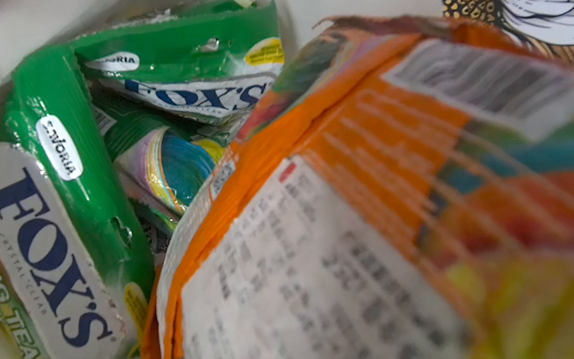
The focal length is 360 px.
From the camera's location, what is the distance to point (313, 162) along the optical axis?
8.0 cm

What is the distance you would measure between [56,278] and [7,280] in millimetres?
22

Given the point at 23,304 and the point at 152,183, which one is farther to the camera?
the point at 152,183

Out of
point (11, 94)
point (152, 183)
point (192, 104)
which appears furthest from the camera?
point (192, 104)

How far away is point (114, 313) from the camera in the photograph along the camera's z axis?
0.133 m

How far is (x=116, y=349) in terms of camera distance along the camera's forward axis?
0.135 m

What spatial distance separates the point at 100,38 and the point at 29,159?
58mm

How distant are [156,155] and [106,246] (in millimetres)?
58

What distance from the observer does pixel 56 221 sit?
0.412ft

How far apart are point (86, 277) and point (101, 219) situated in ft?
0.073

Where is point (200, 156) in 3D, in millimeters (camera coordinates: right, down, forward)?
(-45, -11, 179)

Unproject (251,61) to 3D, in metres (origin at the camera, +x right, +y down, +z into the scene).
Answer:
(-0.021, -0.060, 0.196)

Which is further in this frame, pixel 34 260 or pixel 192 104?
pixel 192 104

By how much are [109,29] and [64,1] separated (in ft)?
0.085

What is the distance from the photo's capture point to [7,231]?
0.125 metres

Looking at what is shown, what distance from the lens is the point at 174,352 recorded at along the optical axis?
0.086m

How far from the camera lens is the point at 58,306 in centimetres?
12.8

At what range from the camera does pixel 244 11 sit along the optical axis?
19.0 cm

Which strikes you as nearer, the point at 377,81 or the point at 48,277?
the point at 377,81

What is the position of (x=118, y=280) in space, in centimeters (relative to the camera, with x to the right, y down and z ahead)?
(-6.6, 3.8, 13.2)

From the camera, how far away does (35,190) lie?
124 mm

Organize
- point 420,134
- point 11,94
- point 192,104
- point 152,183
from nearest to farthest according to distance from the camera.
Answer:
point 420,134, point 11,94, point 152,183, point 192,104

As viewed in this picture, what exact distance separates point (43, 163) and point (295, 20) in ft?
0.457
